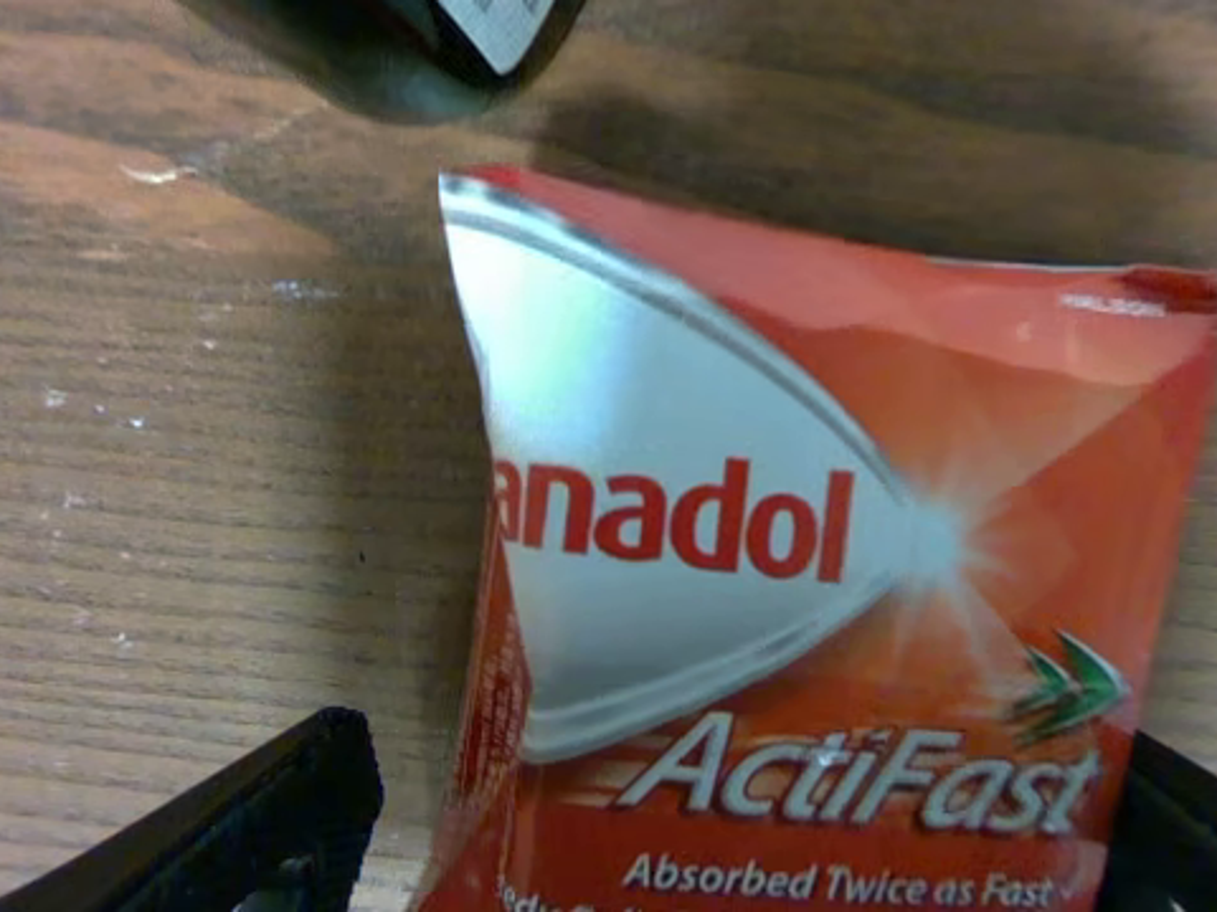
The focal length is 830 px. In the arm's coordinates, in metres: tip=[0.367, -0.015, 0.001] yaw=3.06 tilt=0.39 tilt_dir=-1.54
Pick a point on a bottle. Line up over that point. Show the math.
Bottle: at (414, 62)
Where the gripper would land: (680, 748)
Gap right in the image ≈ -0.035 m
Gap up in the image ≈ 0.081 m
Image right, in the arm's axes = (cos(yaw), sin(yaw)) = (cos(3.06), sin(3.06)) = (-0.997, 0.082)
Image up, in the arm's axes = (-sin(yaw), cos(yaw)) = (-0.082, -0.997)
Move = gap right × image right + gap up × image up = -0.035 × (-0.997, 0.082) + 0.081 × (-0.082, -0.997) = (0.028, -0.084) m
Goal = tip + move = (0.367, -0.015) + (0.028, -0.084) = (0.395, -0.099) m
Distance to move = √(0.028² + (-0.084)²) = 0.089 m
Lined up before the move (within 0.02 m)? 0.089 ≥ 0.02, so no
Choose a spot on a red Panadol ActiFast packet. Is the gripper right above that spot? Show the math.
Red Panadol ActiFast packet: at (848, 442)
Where the gripper would land: (680, 748)
Gap right in the image ≈ 0.015 m
Gap up in the image ≈ 0.037 m
Image right, in the arm's axes = (cos(yaw), sin(yaw)) = (cos(3.06), sin(3.06)) = (-0.997, 0.082)
Image up, in the arm's axes = (-sin(yaw), cos(yaw)) = (-0.082, -0.997)
Move = gap right × image right + gap up × image up = 0.015 × (-0.997, 0.082) + 0.037 × (-0.082, -0.997) = (-0.018, -0.036) m
Goal = tip + move = (0.367, -0.015) + (-0.018, -0.036) = (0.349, -0.051) m
Distance to move = √((-0.018)² + (-0.036)²) = 0.040 m
Lined up (within 0.02 m)? 0.040 ≥ 0.02, so no
